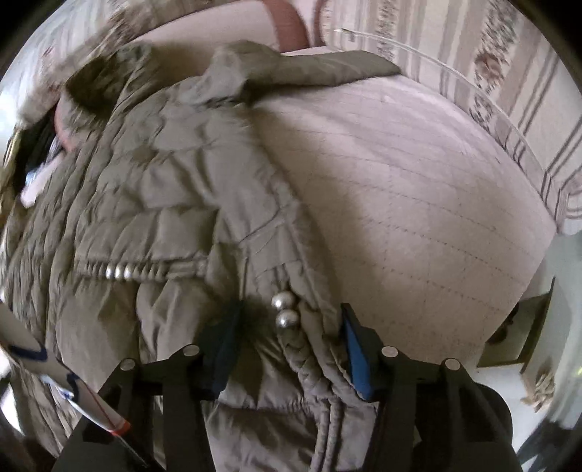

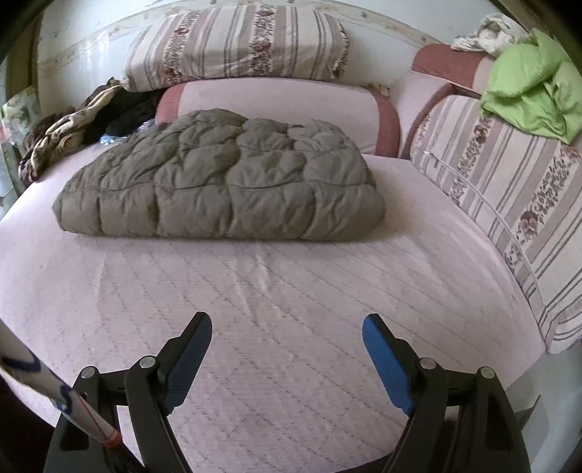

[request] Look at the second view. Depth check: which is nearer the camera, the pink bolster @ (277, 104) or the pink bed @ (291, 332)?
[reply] Of the pink bolster @ (277, 104) and the pink bed @ (291, 332), the shallower in depth is the pink bed.
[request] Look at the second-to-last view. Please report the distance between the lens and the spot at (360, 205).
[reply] By my estimate, the spot at (360, 205) is 170 millimetres from the camera.
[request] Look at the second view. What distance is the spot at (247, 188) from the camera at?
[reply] From where the picture was taken, the spot at (247, 188) is about 266 millimetres away.
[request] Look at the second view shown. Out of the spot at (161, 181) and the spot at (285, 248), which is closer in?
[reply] For the spot at (161, 181) versus the spot at (285, 248), closer to the camera is the spot at (161, 181).
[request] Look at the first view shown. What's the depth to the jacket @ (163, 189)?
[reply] The distance between the camera and the jacket @ (163, 189) comes out to 152 millimetres.
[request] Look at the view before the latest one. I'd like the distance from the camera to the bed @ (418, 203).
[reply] From the lens, the bed @ (418, 203) is about 166 millimetres away.
